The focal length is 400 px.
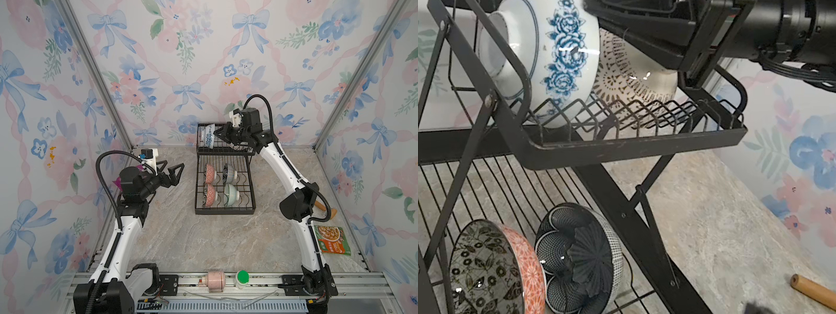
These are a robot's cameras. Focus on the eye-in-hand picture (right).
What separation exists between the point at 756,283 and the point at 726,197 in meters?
0.173

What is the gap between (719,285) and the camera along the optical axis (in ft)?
2.093

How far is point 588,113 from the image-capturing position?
1.013ft

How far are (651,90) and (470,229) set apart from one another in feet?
0.700

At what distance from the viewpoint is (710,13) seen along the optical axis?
0.257 m

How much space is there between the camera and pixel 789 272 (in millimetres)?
752

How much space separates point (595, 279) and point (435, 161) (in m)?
0.238

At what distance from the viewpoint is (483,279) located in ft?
1.286

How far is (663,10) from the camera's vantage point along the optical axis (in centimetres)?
27.6

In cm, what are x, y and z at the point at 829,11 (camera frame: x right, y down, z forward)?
(13.8, -9.7, 29.6)

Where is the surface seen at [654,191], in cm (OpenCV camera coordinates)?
(4.0, 5.2, 71.6)

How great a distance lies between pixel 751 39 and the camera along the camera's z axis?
293 mm

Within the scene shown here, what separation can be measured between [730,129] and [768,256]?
1.379 feet

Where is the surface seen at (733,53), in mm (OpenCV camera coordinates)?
(75, -72, 302)

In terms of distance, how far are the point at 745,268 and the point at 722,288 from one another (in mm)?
80

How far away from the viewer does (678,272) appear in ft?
1.664

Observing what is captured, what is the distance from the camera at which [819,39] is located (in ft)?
0.984
